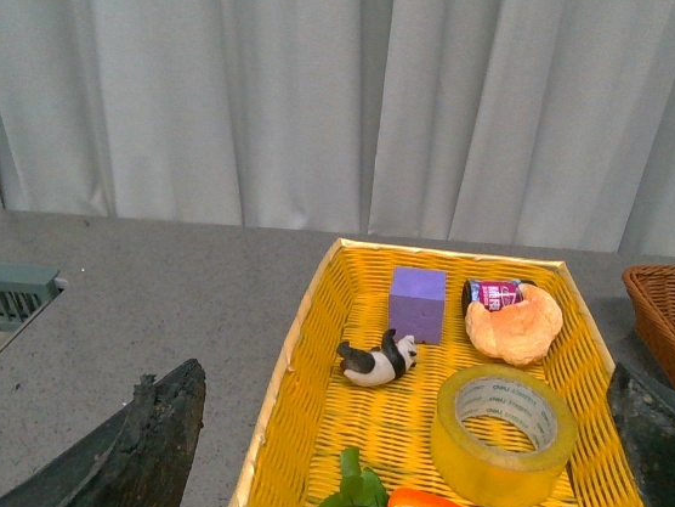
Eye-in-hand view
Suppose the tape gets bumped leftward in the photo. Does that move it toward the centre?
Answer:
Yes
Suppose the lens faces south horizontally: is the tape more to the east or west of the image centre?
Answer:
West
